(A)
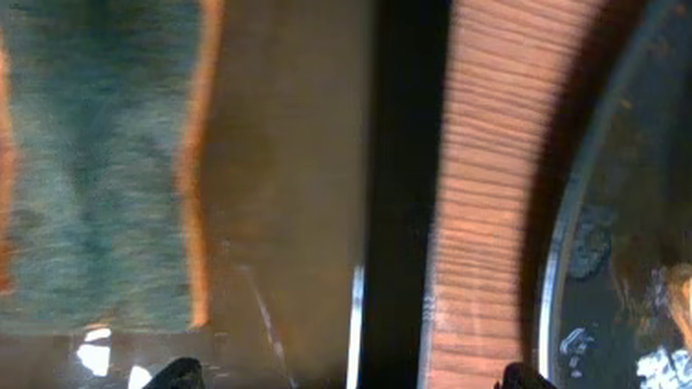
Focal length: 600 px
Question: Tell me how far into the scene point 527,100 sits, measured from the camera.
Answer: 20.6 cm

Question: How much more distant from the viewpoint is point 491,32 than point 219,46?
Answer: 2.7 cm

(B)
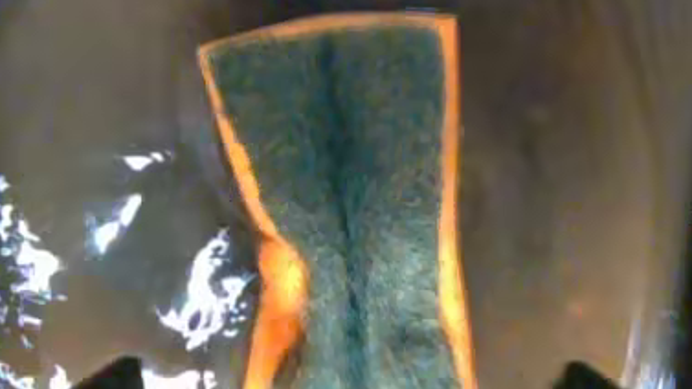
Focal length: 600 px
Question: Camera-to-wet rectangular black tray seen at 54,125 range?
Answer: 14.6 cm

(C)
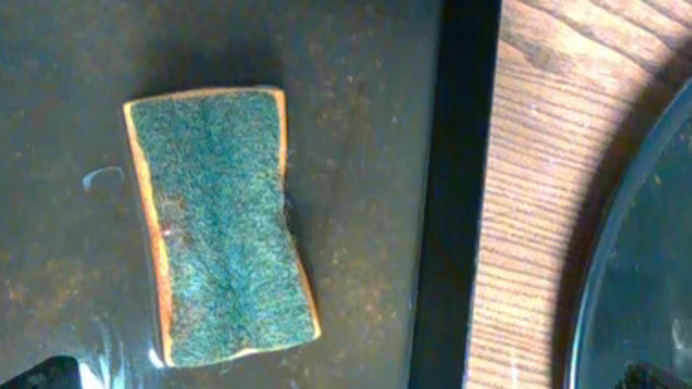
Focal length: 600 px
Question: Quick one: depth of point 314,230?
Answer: 23.4 cm

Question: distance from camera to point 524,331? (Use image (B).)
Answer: 15.4 cm

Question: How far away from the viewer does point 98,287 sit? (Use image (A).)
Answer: 15.0 cm

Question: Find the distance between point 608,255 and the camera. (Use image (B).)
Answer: 15.0 cm

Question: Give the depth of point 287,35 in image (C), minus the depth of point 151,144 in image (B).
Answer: 8.1 cm

